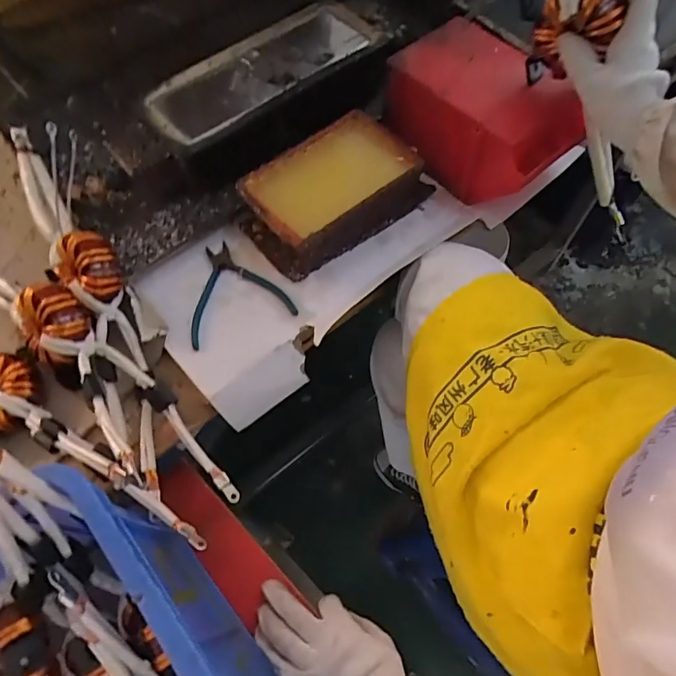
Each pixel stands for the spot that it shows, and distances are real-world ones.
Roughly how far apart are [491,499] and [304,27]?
722 millimetres

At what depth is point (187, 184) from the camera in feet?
2.14

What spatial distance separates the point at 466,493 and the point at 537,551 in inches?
3.08

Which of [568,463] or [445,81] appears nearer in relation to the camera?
[568,463]

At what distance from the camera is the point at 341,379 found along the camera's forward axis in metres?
1.45

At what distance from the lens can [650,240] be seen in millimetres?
1610

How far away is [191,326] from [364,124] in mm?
352

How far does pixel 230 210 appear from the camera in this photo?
655 millimetres

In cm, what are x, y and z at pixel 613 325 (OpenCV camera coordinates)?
(85.0, -4.0, 148.9)

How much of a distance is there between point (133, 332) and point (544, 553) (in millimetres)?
480

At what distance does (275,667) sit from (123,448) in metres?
0.26

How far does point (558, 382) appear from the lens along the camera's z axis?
1.547 feet

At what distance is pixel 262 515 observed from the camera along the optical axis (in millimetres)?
1138

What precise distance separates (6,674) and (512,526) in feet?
1.37

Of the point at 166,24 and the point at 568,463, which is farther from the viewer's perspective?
the point at 166,24

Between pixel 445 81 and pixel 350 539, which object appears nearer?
pixel 445 81

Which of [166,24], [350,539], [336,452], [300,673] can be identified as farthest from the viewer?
[336,452]

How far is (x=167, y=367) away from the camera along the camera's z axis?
567 millimetres

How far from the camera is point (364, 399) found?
1453mm

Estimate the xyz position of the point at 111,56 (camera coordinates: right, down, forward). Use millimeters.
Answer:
(-498, -620, 1062)

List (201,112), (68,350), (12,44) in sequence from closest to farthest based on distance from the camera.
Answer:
(68,350) < (201,112) < (12,44)

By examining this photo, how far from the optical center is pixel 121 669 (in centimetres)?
38.9

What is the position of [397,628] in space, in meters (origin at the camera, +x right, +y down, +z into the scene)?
(0.130, 0.634, 1.051)
